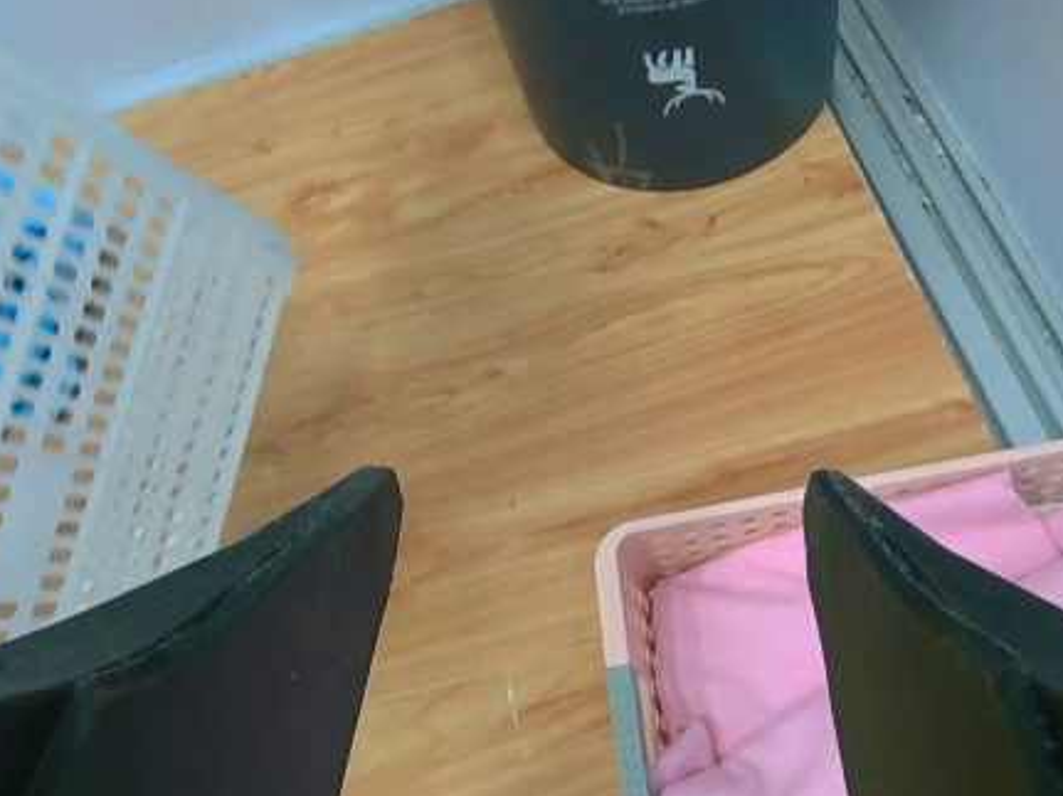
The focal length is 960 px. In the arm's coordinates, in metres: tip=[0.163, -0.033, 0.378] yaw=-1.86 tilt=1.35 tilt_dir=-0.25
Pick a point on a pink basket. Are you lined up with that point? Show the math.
Pink basket: at (758, 794)
Where the gripper would land if it went straight down: (727, 740)
Gap right in the picture ≈ 0.014 m
Gap up in the picture ≈ -0.024 m
Picture right, in the arm's axes = (cos(yaw), sin(yaw)) = (cos(-1.86), sin(-1.86)) = (-0.285, -0.958)
Picture up, in the arm's axes = (-sin(yaw), cos(yaw)) = (0.958, -0.285)
Move = gap right × picture right + gap up × picture up = 0.014 × (-0.285, -0.958) + (-0.024) × (0.958, -0.285) = (-0.027, -0.007) m
New position = tip + move = (0.163, -0.033) + (-0.027, -0.007) = (0.136, -0.040) m
Distance to move = √((-0.027)² + (-0.007)²) = 0.028 m
Lined up (within 0.02 m)? 0.028 ≥ 0.02, so no
